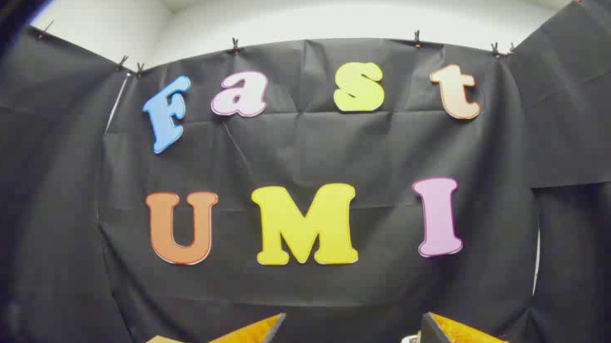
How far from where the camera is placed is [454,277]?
0.740 metres

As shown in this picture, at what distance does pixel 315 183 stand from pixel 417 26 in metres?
0.910

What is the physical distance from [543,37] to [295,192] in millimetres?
1138

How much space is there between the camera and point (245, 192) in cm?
88.5

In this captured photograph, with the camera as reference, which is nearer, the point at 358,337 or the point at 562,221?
the point at 562,221

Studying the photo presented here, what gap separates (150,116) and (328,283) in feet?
3.445

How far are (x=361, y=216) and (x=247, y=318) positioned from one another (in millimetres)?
591

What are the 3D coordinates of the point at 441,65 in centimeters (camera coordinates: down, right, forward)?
(-50.6, 50.6, 88.3)

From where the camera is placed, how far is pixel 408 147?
0.836 meters

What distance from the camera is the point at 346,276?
79.0 cm

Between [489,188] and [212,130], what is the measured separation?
102.4cm

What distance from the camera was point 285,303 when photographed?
79.8 cm

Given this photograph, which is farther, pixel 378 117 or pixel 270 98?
pixel 270 98

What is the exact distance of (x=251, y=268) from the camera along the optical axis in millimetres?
837

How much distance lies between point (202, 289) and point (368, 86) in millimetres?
1032

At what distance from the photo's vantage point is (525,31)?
2.765 feet

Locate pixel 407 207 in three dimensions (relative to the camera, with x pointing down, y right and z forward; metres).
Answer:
(0.132, 0.326, 0.805)

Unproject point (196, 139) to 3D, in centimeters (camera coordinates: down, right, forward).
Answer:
(-14.7, -41.5, 94.4)

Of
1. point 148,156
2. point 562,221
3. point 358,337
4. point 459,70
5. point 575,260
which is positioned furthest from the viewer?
point 148,156

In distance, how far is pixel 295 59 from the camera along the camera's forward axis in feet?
3.143

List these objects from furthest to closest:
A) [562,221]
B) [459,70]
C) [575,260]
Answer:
[459,70]
[562,221]
[575,260]

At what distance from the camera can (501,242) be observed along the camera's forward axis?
0.695m

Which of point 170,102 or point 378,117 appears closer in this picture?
point 378,117
